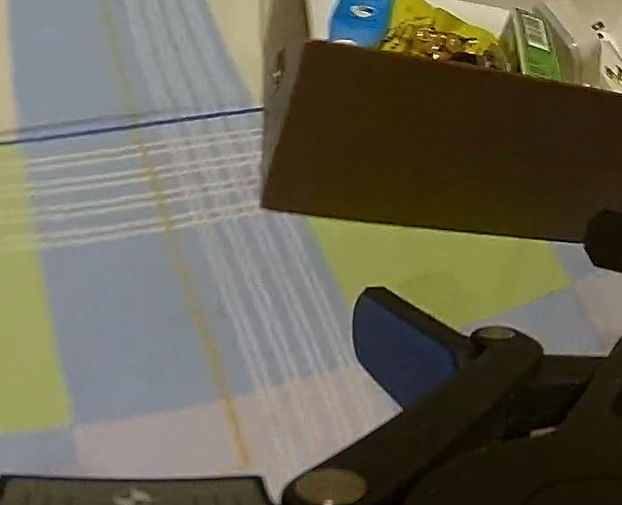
In terms of depth, which comes first from the camera: the point at (x=66, y=31) or the brown box at pixel (x=499, y=148)?
=> the brown box at pixel (x=499, y=148)
nearer the camera? the point at (x=37, y=341) or the point at (x=485, y=183)
=> the point at (x=37, y=341)
For my depth test, please say which of the point at (x=99, y=51) and the point at (x=530, y=109) is the farther object.
=> the point at (x=99, y=51)
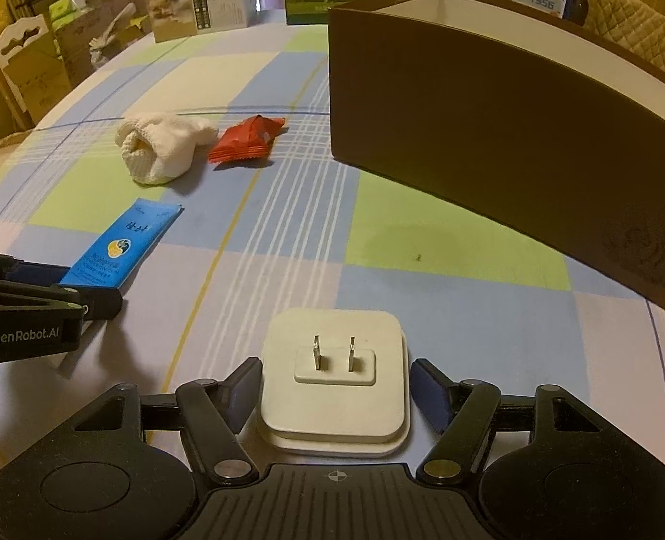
In terms of depth, which comes first from the camera: the point at (x=273, y=272) or the point at (x=503, y=83)?
=> the point at (x=503, y=83)
nearer the camera? the point at (x=420, y=26) or the open brown cardboard box at pixel (x=505, y=141)
=> the point at (x=420, y=26)
For my depth test, please say which of the point at (x=33, y=213) and the point at (x=584, y=261) is the farther object.
=> the point at (x=33, y=213)
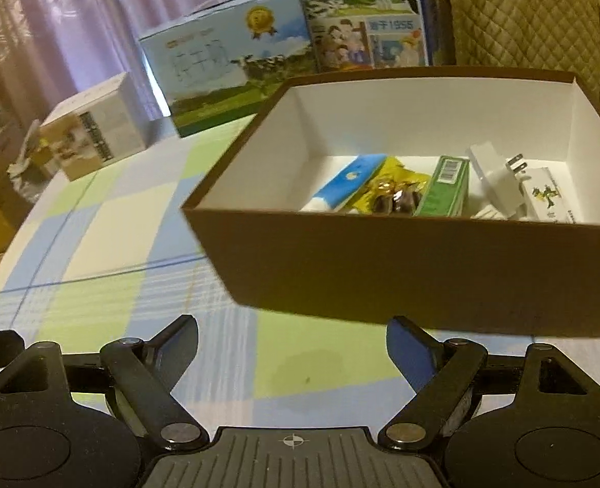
In terms of depth, which comes first from the camera: the green carton at pixel (x=445, y=188) or the blue tube at pixel (x=347, y=180)?
=> the green carton
nearer the camera? the brown box at pixel (x=422, y=264) or the white carton at pixel (x=550, y=195)
=> the brown box
For my depth test, please say which of the point at (x=423, y=412) and the white plug adapter at pixel (x=496, y=178) is the farther object.
=> the white plug adapter at pixel (x=496, y=178)
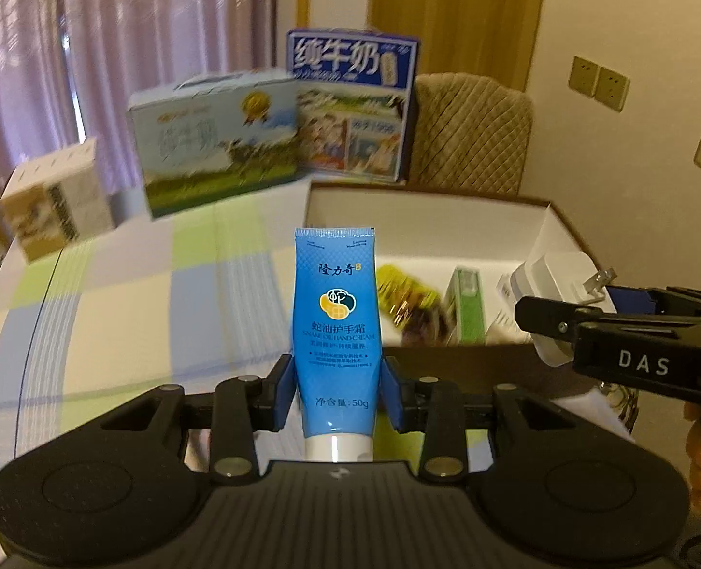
In terms of depth, which comes first from the camera: the blue plastic hand cream tube at pixel (x=336, y=326) or the handle at pixel (x=208, y=79)?
=> the blue plastic hand cream tube
nearer the camera? the taller dark blue milk box at pixel (x=354, y=109) or the checked pastel tablecloth at pixel (x=122, y=278)
=> the checked pastel tablecloth
For my depth test, please say which of the point at (x=111, y=75) and the point at (x=140, y=353) is the farther object.
=> the point at (x=111, y=75)
